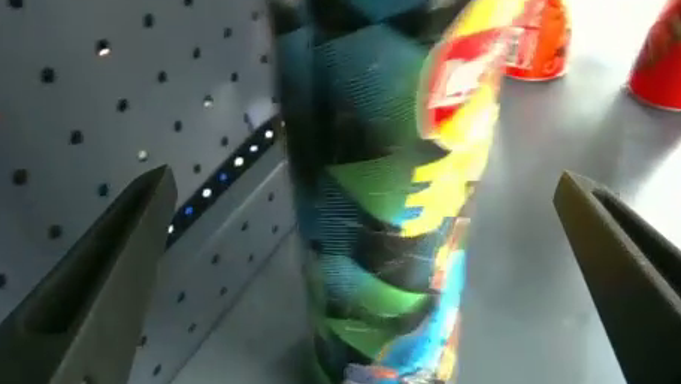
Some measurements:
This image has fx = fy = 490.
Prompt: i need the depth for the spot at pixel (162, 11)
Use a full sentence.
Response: Measured from the camera, the spot at pixel (162, 11) is 7.5 in away.

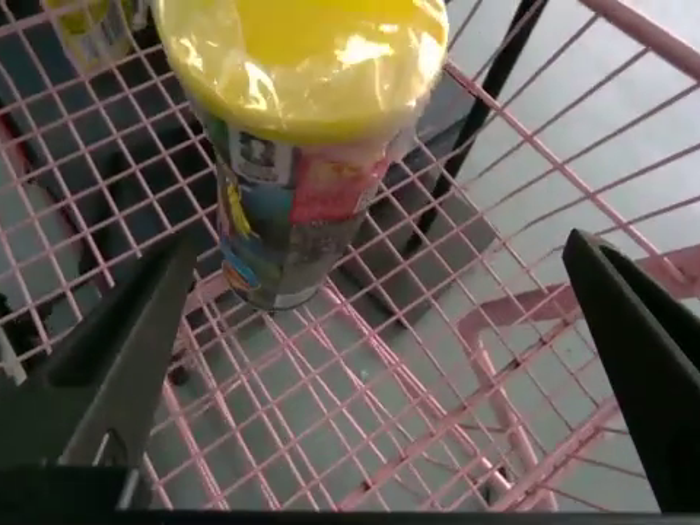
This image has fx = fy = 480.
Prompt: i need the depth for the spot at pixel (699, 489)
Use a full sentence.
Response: Measured from the camera, the spot at pixel (699, 489) is 3.0 in away.

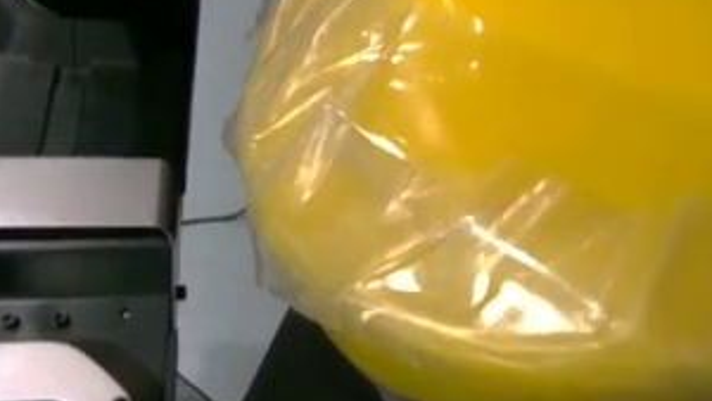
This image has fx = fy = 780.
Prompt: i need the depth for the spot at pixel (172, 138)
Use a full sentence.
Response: Measured from the camera, the spot at pixel (172, 138) is 20.1 in away.

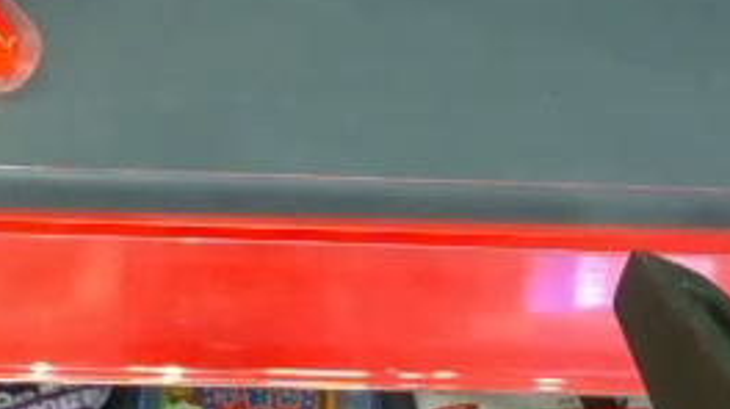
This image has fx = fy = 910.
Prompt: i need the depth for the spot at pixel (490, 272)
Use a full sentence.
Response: Measured from the camera, the spot at pixel (490, 272) is 8.1 in away.

